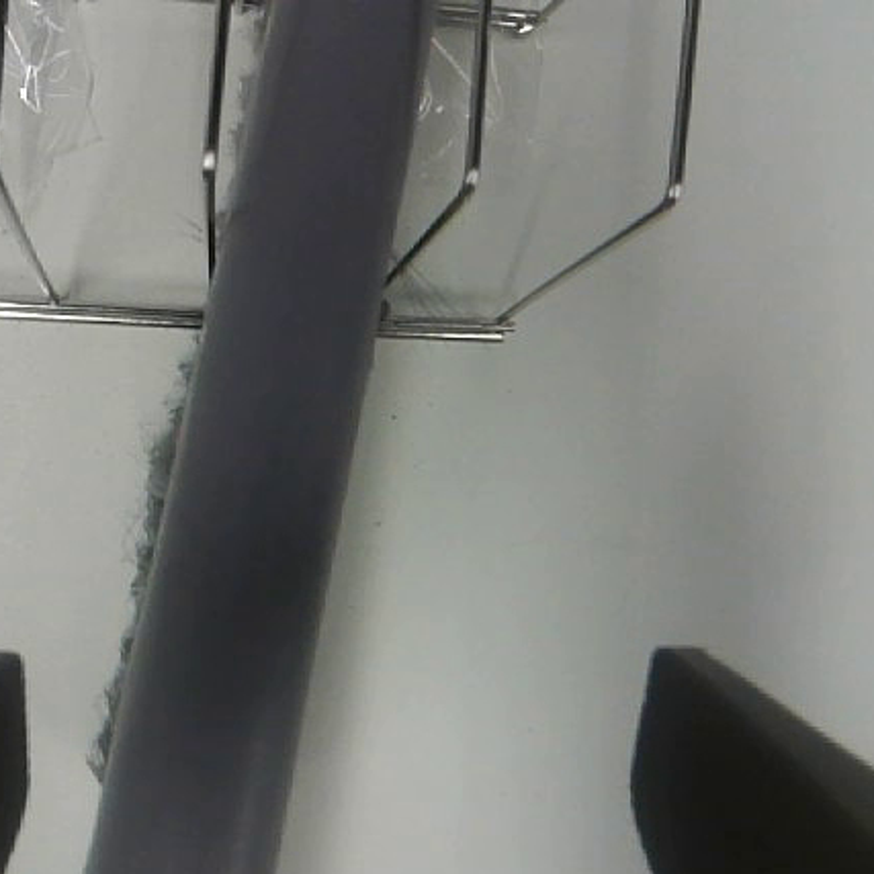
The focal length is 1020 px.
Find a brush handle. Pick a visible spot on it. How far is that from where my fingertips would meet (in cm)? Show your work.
Where the fingertips would meet: at (333, 721), depth ≈ 12.0 cm
Brush handle: at (205, 727), depth ≈ 15.1 cm
Forward = object depth - fingertip depth = 15.1 - 12.0 = 3.1 cm
Right of the fingertips ≈ -1.9 cm
Down from the fingertips ≈ 0.9 cm
Total distance = √(forward² + right² + down²) = √(3.1² + (-1.9)² + 0.9²) = 3.7 cm
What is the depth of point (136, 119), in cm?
26.2
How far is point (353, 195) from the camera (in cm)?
16.6
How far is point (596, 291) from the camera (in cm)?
27.5
